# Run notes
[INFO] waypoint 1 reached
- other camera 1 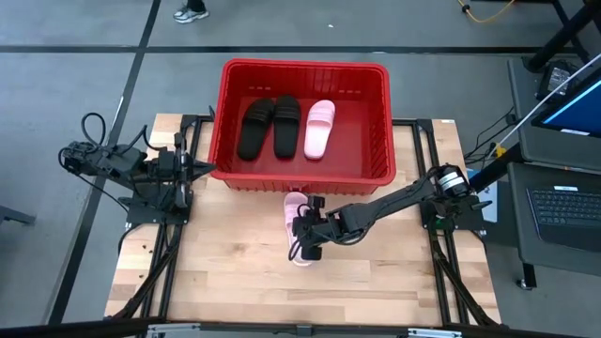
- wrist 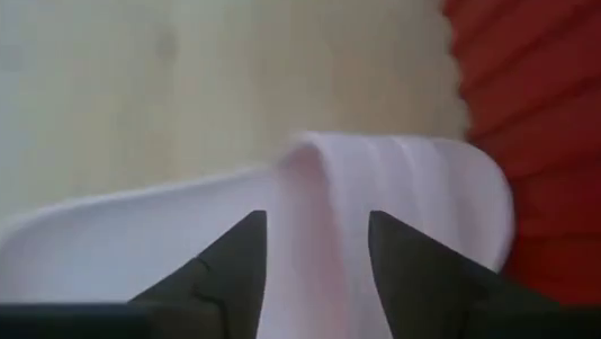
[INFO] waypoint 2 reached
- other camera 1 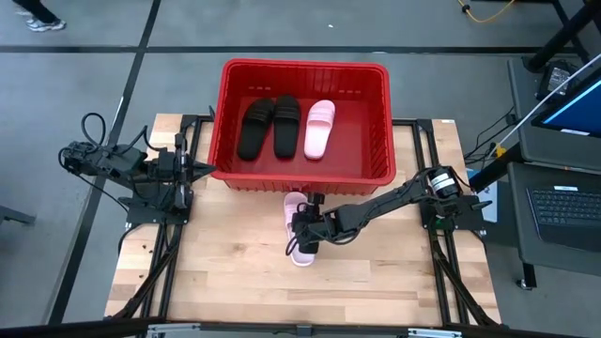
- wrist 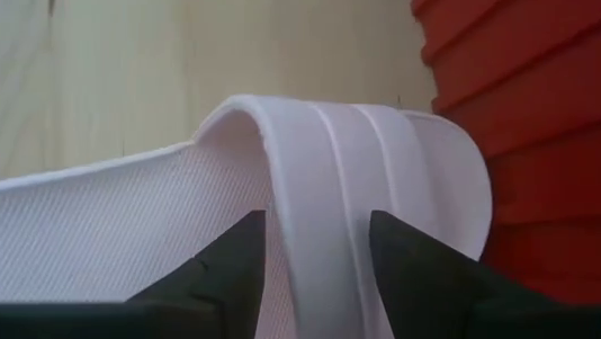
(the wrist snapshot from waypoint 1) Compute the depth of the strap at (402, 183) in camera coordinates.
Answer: 16.1 centimetres
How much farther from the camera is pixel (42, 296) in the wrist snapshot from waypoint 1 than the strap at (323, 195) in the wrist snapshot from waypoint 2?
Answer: 5.3 centimetres
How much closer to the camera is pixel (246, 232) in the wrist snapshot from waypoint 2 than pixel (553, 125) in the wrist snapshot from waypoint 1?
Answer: 9.8 centimetres
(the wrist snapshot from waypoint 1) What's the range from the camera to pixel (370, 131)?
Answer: 22.3 centimetres
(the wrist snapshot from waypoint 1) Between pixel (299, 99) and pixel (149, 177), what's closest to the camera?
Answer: pixel (149, 177)
